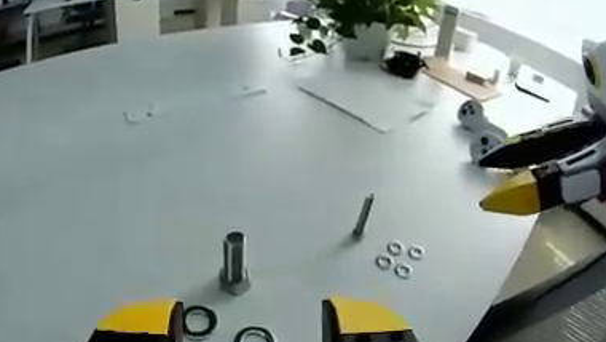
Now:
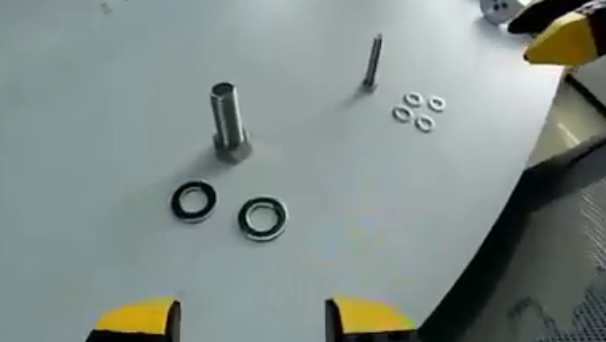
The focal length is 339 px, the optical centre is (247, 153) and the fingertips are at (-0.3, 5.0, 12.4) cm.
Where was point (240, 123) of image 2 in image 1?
[244, 264]
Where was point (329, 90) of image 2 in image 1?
[323, 236]
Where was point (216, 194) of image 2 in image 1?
[217, 319]
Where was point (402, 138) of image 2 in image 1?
[382, 282]
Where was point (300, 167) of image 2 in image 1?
[291, 303]
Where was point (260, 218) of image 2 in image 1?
out of view
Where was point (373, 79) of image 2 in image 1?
[363, 229]
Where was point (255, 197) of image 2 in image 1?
[250, 325]
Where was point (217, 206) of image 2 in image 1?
[217, 329]
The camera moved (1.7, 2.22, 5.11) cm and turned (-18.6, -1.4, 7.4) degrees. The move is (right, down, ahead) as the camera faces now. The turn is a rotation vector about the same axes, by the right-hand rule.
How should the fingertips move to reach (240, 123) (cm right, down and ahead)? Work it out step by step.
Same point in image 1: (244, 264)
Lens distortion: too large to triangulate
Estimated depth ~ 26.4 cm
Right of the camera = (x - centre x) * depth / focal length = (240 - 247) * 26.4 / 339 = -0.5 cm
Down from the camera = (y - centre y) * depth / focal length = (123 - 153) * 26.4 / 339 = -2.3 cm
From the fingertips = (right, down, depth) - fingertips = (-0.5, -2.3, 26.4) - (-0.3, 5.0, 12.4) = (-0.2, -7.3, 14.0) cm
Between the fingers? no
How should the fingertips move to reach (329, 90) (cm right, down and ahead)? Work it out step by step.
Same point in image 1: (323, 236)
Lens distortion: too large to triangulate
Estimated depth ~ 33.0 cm
Right of the camera ~ 8.2 cm
Down from the camera ~ -6.4 cm
From the fingertips = (right, down, depth) - fingertips = (8.2, -6.4, 33.0) - (-0.3, 5.0, 12.4) = (8.5, -11.4, 20.6) cm
Between the fingers? no
